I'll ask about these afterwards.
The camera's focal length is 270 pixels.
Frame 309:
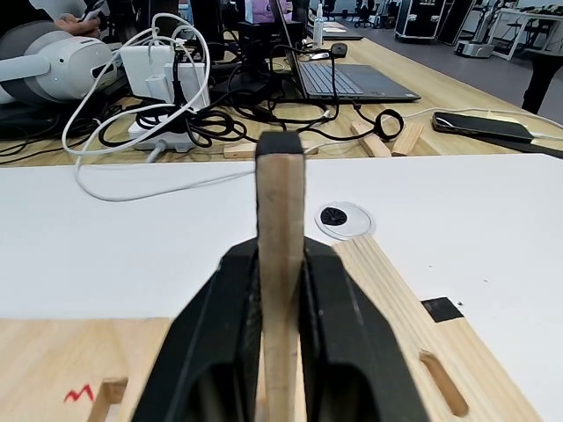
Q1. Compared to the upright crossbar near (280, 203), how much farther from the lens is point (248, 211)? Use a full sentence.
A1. The additional distance from the camera to point (248, 211), beyond the upright crossbar near (280, 203), is 200mm.

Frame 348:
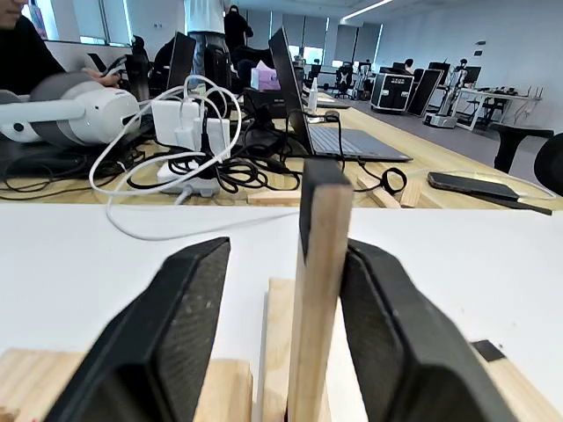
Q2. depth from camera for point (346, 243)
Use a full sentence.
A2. From the lens, point (346, 243) is about 78mm away.

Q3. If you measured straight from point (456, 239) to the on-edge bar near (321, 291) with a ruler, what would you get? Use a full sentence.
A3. Measured in 3D, the distance from point (456, 239) to the on-edge bar near (321, 291) is 320mm.

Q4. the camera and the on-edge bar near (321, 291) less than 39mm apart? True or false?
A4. False

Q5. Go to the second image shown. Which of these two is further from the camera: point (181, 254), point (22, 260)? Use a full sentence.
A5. Between point (181, 254) and point (22, 260), the greater distance from the camera belongs to point (22, 260).

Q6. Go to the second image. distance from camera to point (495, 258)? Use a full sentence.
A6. Looking through the camera, point (495, 258) is about 299mm away.

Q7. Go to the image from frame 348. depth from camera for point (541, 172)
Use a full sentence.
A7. Point (541, 172) sits 1059mm from the camera.

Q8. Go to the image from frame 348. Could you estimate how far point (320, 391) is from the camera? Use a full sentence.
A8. Point (320, 391) has a depth from the camera of 104mm.

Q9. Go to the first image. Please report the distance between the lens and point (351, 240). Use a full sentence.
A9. Seen from the camera, point (351, 240) lies at a depth of 210mm.

